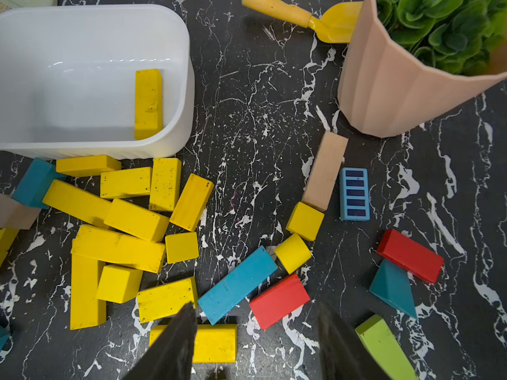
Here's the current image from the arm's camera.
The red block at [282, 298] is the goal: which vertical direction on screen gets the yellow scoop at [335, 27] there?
down

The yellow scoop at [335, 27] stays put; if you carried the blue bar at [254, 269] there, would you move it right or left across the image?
right

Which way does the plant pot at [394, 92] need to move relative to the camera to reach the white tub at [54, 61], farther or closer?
farther

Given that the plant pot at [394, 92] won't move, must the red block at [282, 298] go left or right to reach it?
right

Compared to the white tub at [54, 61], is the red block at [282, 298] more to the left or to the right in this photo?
right

